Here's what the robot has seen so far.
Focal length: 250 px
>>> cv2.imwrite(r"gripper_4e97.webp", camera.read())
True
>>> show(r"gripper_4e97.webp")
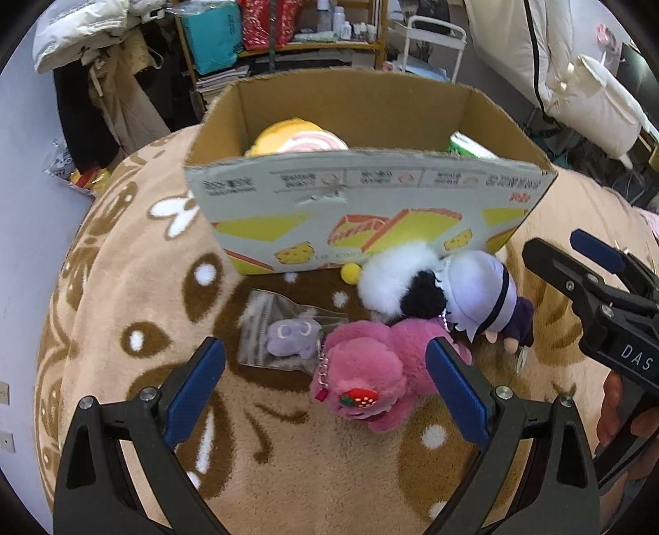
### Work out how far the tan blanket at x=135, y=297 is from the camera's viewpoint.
7.5in

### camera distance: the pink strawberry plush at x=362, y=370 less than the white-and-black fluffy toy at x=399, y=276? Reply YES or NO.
YES

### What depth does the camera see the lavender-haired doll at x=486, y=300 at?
5.8in

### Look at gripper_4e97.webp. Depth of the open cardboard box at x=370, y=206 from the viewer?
5.5in

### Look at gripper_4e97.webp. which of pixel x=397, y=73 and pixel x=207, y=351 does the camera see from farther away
Pixel x=397, y=73

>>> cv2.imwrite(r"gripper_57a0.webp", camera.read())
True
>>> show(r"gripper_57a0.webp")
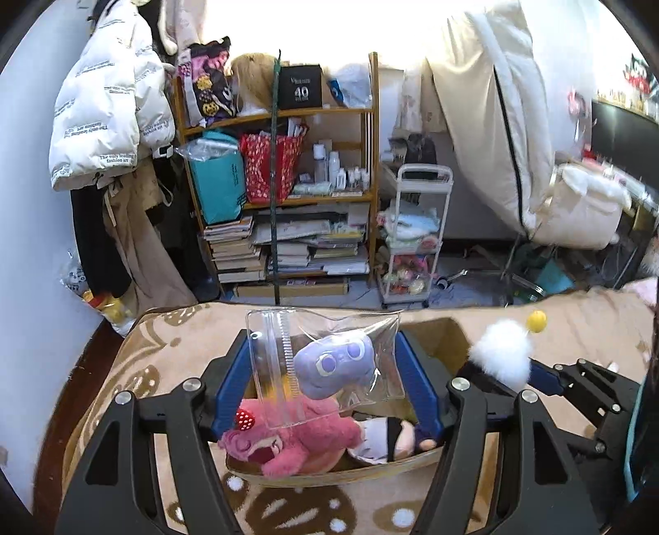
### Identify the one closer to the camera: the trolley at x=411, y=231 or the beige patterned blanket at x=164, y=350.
The beige patterned blanket

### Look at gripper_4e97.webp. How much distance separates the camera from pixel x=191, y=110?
30.5in

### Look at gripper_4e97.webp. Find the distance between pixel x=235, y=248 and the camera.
6.5in

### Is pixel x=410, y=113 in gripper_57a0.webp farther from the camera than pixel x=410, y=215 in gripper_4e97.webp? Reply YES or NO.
YES

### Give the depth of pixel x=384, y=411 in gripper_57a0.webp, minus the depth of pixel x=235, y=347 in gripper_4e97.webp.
4.1in

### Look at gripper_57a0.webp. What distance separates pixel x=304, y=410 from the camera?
4.2in

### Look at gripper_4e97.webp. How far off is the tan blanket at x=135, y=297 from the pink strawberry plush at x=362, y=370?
8.3in

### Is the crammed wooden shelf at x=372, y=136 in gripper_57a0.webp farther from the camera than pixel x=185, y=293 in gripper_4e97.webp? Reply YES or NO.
YES

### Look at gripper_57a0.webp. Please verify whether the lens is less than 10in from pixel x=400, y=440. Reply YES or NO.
YES

